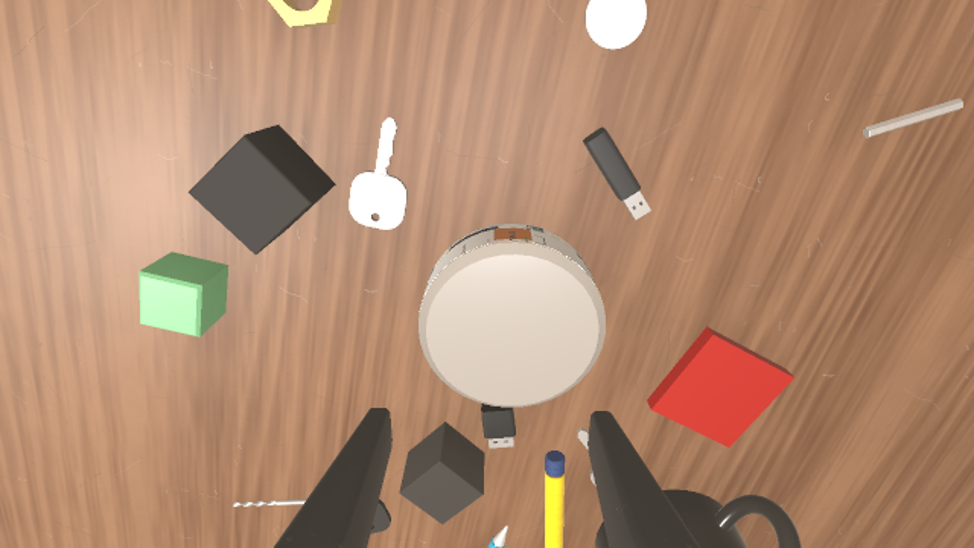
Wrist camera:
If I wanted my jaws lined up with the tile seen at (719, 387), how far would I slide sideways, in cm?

Right 12.0 cm.

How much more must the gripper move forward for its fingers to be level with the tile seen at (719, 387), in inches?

3.8 in.

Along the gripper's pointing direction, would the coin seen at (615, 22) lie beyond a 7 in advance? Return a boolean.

False

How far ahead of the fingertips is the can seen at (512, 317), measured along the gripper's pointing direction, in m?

0.069 m.

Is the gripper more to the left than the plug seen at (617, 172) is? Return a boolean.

True

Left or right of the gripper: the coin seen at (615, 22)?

Right.

